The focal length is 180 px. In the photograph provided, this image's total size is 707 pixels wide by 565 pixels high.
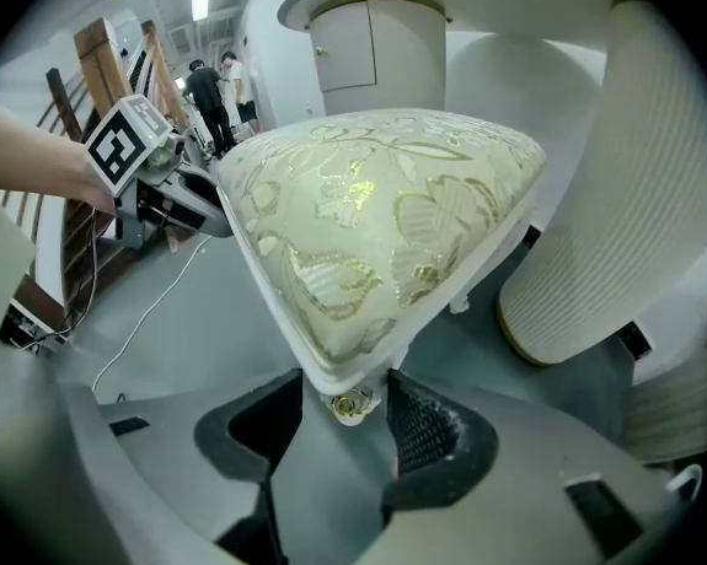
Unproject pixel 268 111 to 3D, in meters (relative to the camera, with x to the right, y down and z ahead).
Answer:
(-1.204, -2.454, 1.922)

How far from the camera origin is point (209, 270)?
689 mm

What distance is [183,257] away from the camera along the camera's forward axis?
77.0cm

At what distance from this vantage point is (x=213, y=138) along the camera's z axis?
1.91 meters

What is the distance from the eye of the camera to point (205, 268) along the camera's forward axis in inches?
27.61

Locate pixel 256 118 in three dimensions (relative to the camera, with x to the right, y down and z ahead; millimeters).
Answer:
(-1598, -2715, 2228)

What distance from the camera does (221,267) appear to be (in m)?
0.70

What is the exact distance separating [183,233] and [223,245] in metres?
0.37

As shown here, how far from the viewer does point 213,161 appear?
2101 millimetres

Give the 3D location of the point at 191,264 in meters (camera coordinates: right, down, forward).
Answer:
(-0.787, -0.081, 0.725)

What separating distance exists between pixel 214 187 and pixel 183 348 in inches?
22.13

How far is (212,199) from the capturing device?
217mm

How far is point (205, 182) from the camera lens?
204 millimetres

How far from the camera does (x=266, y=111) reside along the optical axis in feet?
6.45
